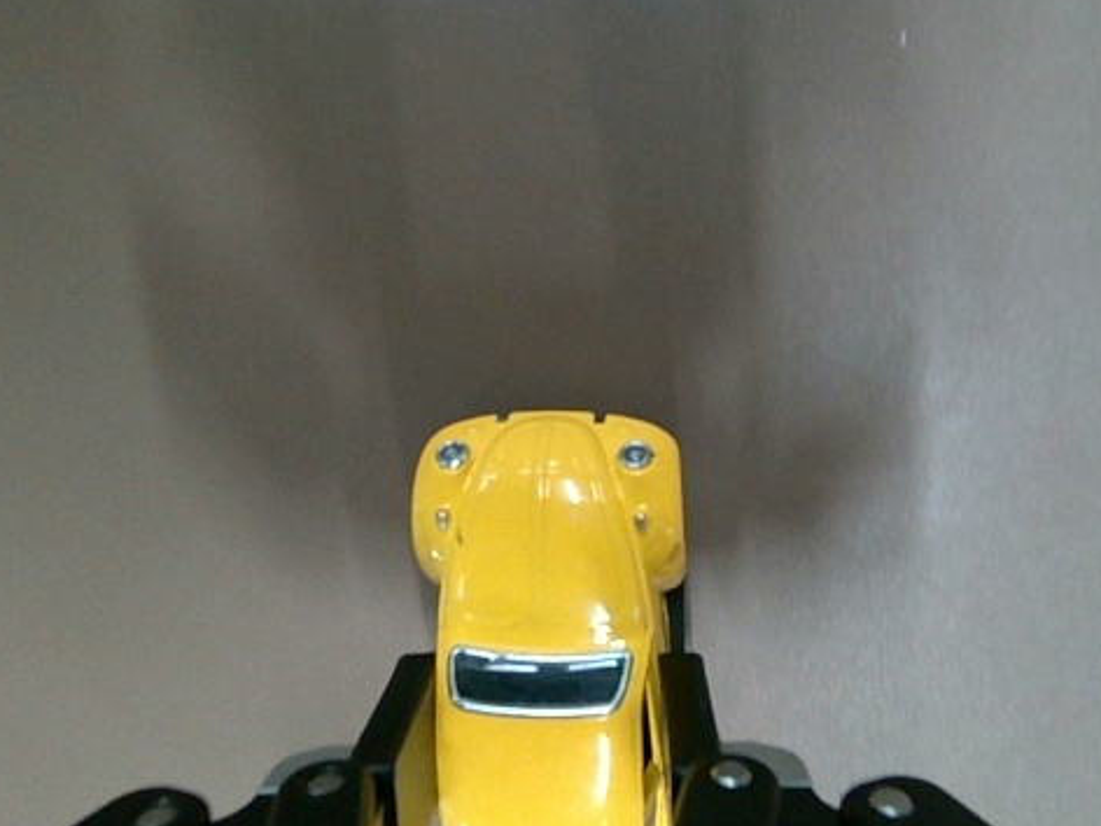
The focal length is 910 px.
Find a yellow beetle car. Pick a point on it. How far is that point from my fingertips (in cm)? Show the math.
Where the fingertips would meet: pixel (553, 696), depth ≈ 16.4 cm
Yellow beetle car: pixel (547, 516), depth ≈ 14.3 cm
Ahead = object depth − fingertip depth = 14.3 − 16.4 = -2.1 cm
Right of the fingertips ≈ 0.0 cm
Down from the fingertips ≈ -3.6 cm
Total distance = √(ahead² + right² + down²) = √((-2.1)² + 0.0² + (-3.6)²) = 4.2 cm
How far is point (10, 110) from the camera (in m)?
0.161
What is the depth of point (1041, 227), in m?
0.145
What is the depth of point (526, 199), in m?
0.154
